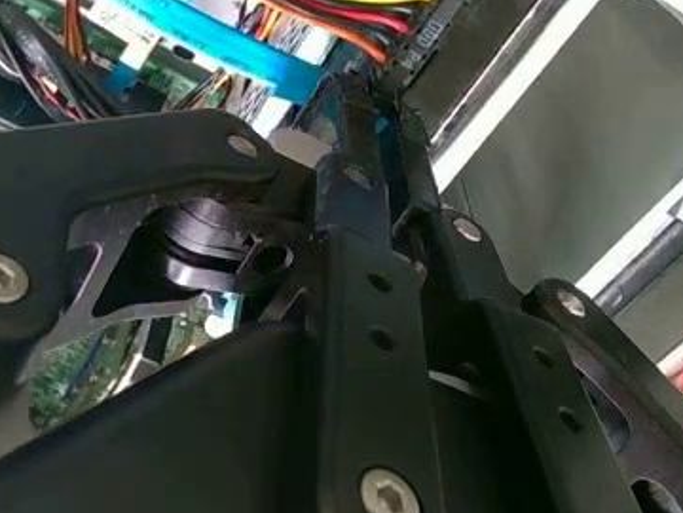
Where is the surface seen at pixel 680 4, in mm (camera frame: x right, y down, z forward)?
(65, -48, 142)

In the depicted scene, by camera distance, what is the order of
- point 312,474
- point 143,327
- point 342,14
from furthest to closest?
1. point 143,327
2. point 342,14
3. point 312,474

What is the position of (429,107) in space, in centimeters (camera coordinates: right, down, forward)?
(1.9, -3.2, 16.1)

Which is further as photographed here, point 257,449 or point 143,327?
point 143,327

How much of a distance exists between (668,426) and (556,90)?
17.9 cm

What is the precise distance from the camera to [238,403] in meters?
0.075

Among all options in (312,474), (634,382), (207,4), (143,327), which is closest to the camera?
(312,474)

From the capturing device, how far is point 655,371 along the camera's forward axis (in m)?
0.114

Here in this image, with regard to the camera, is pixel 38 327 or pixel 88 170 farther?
pixel 88 170

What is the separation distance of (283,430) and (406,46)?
9.2cm

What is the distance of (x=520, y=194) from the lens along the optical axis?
257 millimetres

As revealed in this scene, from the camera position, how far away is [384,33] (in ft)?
0.473

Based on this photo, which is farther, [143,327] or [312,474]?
[143,327]

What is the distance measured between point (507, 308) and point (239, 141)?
0.046 m

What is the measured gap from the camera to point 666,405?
4.21 inches

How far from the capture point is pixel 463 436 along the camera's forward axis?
0.087 m

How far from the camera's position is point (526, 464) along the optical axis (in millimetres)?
81

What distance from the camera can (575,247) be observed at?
0.719 feet

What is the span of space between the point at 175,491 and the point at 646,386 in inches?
2.82

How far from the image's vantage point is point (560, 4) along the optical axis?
0.475 feet

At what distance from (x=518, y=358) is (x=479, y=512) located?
0.069ft

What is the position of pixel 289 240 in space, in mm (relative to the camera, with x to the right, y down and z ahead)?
(-8, -2, 110)
